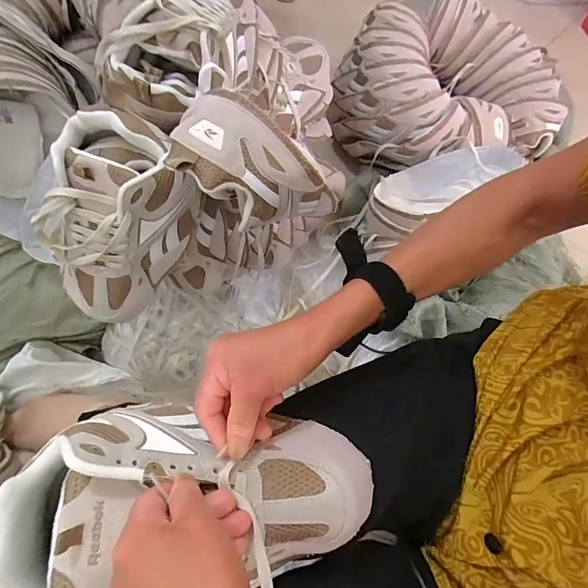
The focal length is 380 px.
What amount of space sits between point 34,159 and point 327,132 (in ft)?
1.608

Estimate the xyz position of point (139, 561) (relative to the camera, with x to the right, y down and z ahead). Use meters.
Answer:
(-0.073, 0.127, 0.183)

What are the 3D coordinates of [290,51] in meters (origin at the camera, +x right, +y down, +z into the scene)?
(-0.006, -0.366, 0.580)

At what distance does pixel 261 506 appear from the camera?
260mm

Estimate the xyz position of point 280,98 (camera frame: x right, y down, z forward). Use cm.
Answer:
(-1.9, -28.2, 55.3)

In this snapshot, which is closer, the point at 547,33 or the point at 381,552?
the point at 381,552

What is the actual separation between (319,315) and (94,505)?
0.629 feet

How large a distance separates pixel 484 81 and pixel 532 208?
0.631 meters

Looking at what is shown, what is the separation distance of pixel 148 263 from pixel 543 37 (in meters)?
1.395

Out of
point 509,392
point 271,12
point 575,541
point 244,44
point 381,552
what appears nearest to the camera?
point 575,541

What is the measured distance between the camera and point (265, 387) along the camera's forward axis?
254mm

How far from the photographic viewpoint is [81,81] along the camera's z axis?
1.845 ft

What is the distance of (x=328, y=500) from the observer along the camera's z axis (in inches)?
10.30

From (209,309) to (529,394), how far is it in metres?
0.479

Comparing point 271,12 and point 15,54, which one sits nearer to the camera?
point 15,54

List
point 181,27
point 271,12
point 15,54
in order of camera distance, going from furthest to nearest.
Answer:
point 271,12 → point 15,54 → point 181,27

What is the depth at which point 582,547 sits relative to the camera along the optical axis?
22.8 cm

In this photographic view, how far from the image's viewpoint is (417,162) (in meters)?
0.731

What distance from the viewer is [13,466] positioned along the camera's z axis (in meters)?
0.582

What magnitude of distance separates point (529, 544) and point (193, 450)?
22.9 centimetres

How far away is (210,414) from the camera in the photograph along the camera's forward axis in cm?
26.3

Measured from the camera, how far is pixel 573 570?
233mm

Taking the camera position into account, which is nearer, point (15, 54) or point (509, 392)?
point (509, 392)
